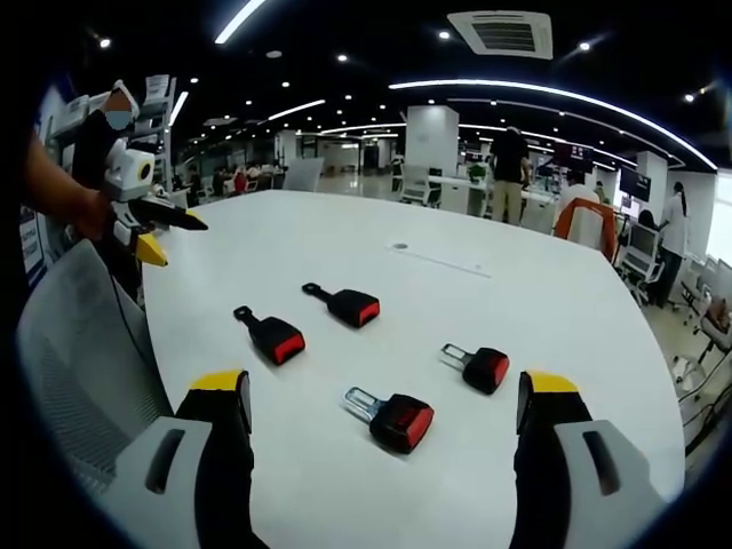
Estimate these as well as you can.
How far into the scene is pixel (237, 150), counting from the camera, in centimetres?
about 555.7 centimetres
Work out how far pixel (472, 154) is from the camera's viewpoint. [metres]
about 5.506 metres
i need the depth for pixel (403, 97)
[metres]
about 4.780 metres
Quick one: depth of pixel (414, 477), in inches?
about 6.0 inches
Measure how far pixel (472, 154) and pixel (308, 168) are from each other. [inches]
about 212.2 inches
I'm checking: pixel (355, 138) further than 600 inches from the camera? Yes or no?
no
